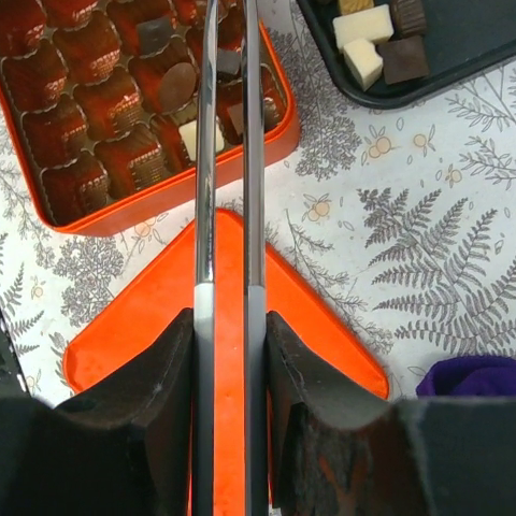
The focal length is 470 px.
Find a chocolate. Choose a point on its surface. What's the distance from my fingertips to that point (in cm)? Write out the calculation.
Where the fingertips would meet: at (230, 320), depth ~ 14.9 cm
Chocolate: at (401, 53), depth ~ 30.0 cm
Forward = object depth - fingertip depth = 30.0 - 14.9 = 15.1 cm
Right of the fingertips ~ 11.0 cm
Down from the fingertips ~ -15.5 cm
Total distance = sqrt(forward**2 + right**2 + down**2) = sqrt(15.1**2 + 11.0**2 + (-15.5)**2) = 24.3 cm
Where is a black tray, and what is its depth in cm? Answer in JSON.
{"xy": [484, 31], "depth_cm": 30.6}
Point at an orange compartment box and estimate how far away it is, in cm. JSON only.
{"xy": [79, 63], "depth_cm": 33.1}
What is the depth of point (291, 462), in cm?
7.9
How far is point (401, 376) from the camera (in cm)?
31.7
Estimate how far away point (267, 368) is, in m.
0.114
